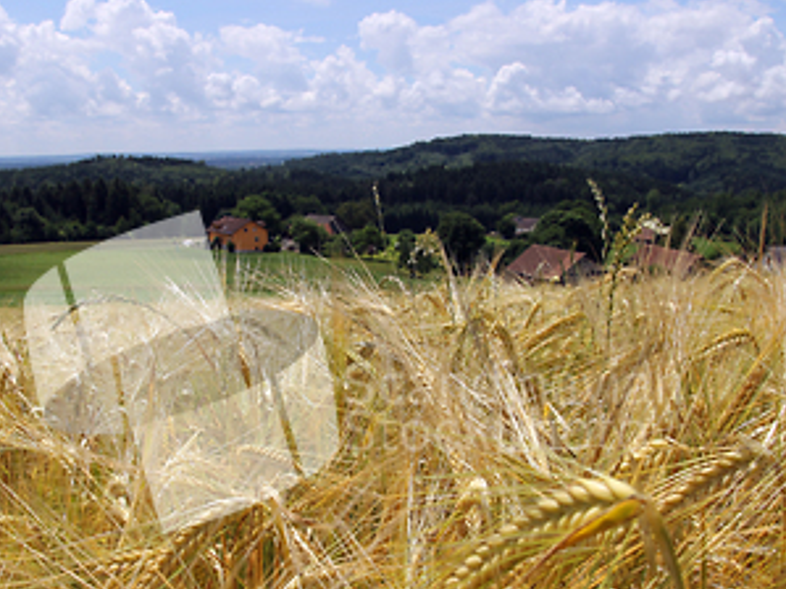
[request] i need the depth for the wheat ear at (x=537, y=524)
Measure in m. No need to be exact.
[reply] Approximately 0.28 meters.
